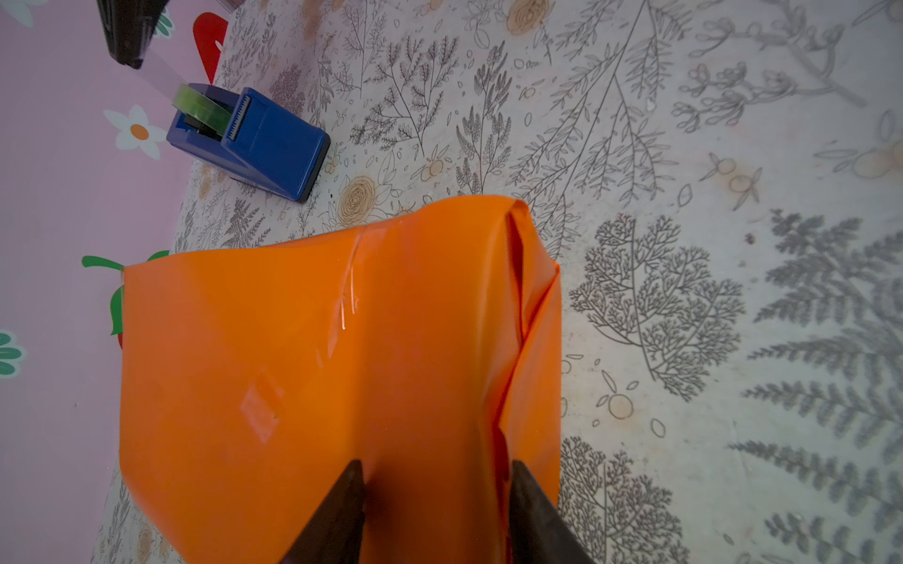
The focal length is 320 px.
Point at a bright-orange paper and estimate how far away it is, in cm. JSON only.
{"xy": [371, 343], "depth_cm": 10.1}
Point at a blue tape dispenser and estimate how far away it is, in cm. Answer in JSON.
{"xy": [240, 132], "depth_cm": 22.8}
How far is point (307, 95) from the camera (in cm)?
31.8
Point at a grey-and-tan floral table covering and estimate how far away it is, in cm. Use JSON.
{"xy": [691, 132], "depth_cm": 13.9}
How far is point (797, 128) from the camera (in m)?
0.121
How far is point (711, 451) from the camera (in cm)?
11.4
